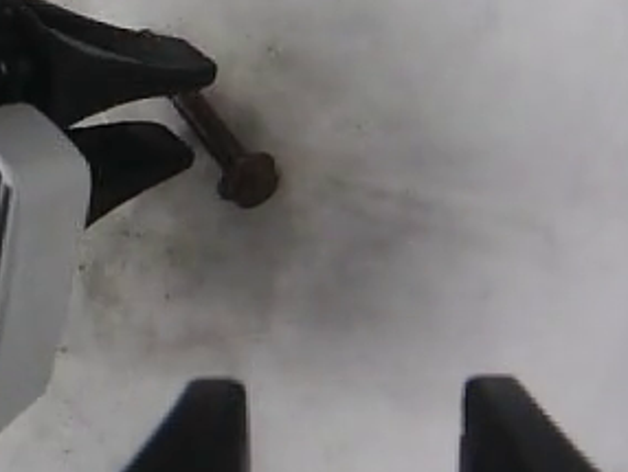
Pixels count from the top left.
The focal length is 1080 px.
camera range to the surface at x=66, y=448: 37.4 cm
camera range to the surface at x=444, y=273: 32.4 cm
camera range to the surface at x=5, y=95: 26.2 cm
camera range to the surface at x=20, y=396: 20.8 cm
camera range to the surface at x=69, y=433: 37.4 cm
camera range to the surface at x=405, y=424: 32.8 cm
